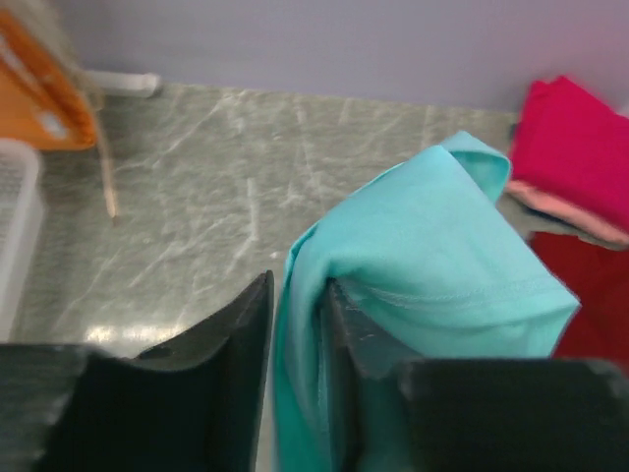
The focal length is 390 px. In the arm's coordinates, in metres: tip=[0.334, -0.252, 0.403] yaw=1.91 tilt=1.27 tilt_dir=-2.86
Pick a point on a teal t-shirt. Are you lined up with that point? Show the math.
Teal t-shirt: pixel (432, 265)
Spot straight below the gripper: (297, 284)
Gap right in the image: about 0.053 m
Gap up in the image: about 0.008 m
Image right, in the arm's axes = (cos(yaw), sin(yaw)) = (cos(1.91), sin(1.91)) = (-0.333, 0.943)
Image up, in the arm's axes = (-sin(yaw), cos(yaw)) = (-0.943, -0.333)
Move = gap right * image right + gap up * image up = 0.053 * (-0.333, 0.943) + 0.008 * (-0.943, -0.333) = (-0.025, 0.047) m
New position = tip + move = (0.334, -0.252) + (-0.025, 0.047) = (0.309, -0.205) m
Length of the move = sqrt((-0.025)^2 + 0.047^2) = 0.053 m
Lined up (within 0.02 m)? 0.053 >= 0.02, so no
